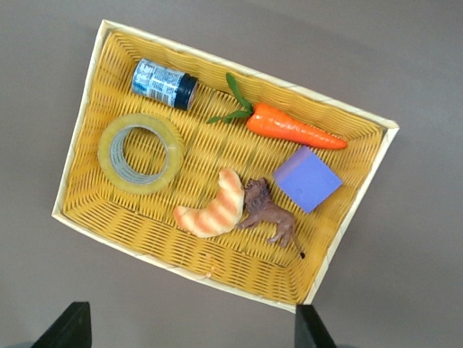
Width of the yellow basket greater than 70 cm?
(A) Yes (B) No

B

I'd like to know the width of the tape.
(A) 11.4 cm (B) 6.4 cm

A

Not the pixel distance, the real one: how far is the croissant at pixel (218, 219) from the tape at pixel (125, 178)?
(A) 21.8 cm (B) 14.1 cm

B

